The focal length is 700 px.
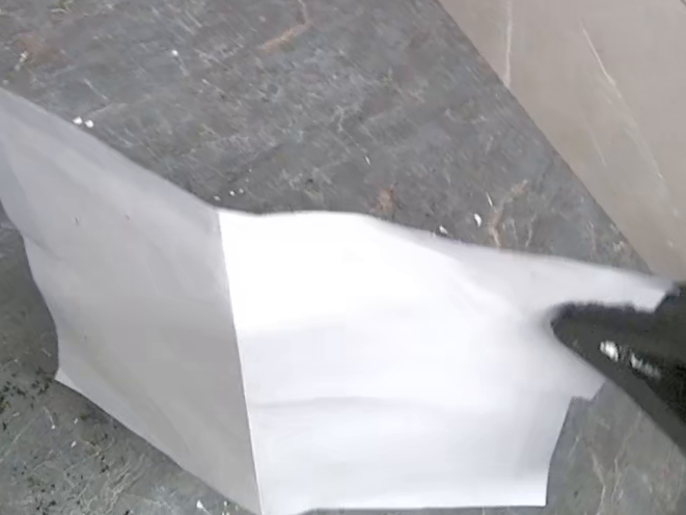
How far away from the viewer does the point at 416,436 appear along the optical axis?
0.254m

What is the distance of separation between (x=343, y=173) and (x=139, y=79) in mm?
169

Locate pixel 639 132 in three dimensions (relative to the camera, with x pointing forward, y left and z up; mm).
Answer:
(733, -330, 130)

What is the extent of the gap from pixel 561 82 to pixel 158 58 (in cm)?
46.6

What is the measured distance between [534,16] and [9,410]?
0.665 m

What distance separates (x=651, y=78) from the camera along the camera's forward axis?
2.328ft

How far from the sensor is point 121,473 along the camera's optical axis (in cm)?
38.2

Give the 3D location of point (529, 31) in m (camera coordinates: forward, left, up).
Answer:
(0.800, -0.226, 0.253)

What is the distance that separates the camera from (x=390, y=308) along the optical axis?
213 mm

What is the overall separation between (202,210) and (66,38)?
0.391 meters

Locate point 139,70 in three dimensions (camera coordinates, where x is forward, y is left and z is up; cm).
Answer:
(54.0, 15.1, 13.5)

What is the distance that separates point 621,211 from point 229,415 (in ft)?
2.125

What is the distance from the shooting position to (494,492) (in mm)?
277

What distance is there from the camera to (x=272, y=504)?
10.80 inches

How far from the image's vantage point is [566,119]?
79.4 centimetres

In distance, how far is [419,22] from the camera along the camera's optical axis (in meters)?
0.761

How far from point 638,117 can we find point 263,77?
0.415 meters

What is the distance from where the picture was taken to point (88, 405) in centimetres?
39.2
